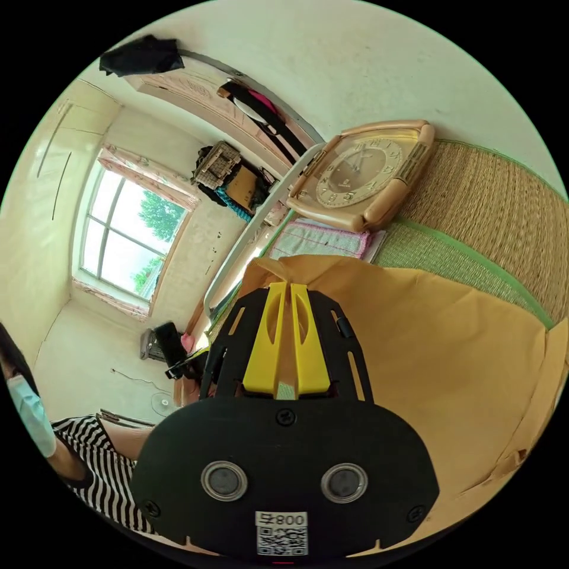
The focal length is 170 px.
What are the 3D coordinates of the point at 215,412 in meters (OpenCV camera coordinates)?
(-0.024, 0.042, 0.043)

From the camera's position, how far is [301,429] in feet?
0.134

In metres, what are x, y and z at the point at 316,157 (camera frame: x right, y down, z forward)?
(0.123, -0.527, 0.539)

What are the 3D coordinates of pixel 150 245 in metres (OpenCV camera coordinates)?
(-2.549, -0.801, 2.429)

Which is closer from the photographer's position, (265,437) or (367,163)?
(265,437)

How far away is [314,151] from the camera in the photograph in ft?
1.863

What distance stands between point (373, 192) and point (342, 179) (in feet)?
0.524

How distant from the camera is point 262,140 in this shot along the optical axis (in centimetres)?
119.8

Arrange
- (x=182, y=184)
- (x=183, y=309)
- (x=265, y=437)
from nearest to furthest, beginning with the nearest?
1. (x=265, y=437)
2. (x=182, y=184)
3. (x=183, y=309)

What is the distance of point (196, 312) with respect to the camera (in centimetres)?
336.0

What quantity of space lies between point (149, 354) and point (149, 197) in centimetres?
332.0

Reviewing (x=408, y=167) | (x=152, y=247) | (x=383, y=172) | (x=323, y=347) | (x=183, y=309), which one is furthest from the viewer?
(x=183, y=309)

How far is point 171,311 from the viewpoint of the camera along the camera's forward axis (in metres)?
3.164

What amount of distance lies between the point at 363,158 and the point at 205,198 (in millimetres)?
2679

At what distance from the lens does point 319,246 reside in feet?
1.490

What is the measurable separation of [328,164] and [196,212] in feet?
8.590

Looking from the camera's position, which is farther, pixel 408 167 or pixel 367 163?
pixel 367 163

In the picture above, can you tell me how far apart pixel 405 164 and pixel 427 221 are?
0.139 m

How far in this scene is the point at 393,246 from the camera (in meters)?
0.297

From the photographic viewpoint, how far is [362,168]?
36.2 centimetres

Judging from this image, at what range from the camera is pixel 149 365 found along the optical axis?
2.846 meters

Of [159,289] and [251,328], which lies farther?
[159,289]

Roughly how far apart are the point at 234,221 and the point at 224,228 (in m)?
0.217
